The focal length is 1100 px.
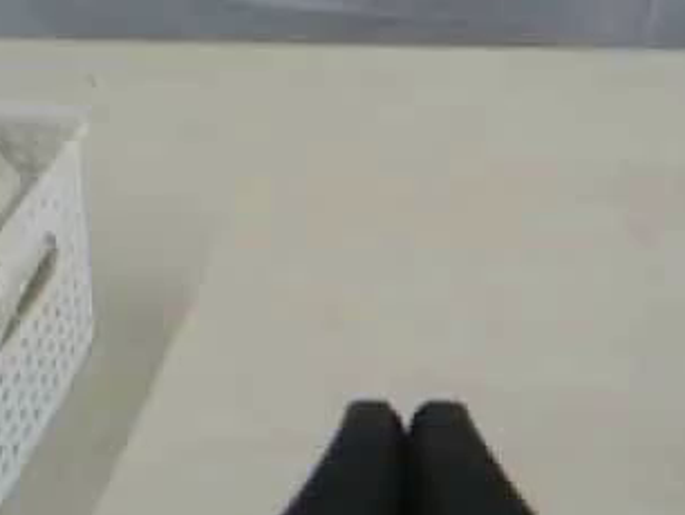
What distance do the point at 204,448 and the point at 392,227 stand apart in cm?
15.7

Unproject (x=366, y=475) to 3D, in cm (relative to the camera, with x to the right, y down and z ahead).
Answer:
(0.2, 1.9, 9.8)

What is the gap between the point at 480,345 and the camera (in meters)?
0.44

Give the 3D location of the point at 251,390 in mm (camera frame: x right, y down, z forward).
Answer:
(-34, 50, 423)

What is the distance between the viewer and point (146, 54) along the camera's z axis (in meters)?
0.69

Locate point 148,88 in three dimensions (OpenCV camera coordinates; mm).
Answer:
(-113, -99, 646)

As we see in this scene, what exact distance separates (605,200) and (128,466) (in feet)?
0.85

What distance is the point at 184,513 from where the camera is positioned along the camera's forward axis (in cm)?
37.4

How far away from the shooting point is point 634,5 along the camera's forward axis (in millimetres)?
875

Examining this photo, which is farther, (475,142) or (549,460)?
(475,142)

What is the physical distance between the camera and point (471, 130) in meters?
0.58

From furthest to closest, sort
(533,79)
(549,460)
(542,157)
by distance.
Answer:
(533,79) → (542,157) → (549,460)

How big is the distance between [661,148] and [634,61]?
0.348ft

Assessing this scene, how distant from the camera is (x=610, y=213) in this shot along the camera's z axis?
51.2 cm

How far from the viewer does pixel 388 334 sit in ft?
1.47

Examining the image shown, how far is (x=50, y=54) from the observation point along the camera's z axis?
0.69 meters

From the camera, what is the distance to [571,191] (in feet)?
1.74

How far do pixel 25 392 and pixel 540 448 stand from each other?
0.18 metres

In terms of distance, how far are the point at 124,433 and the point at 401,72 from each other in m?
0.32

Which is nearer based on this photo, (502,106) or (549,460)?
(549,460)

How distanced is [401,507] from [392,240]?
409mm

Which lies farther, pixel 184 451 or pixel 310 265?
pixel 310 265

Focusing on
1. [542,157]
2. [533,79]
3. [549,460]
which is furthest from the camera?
[533,79]
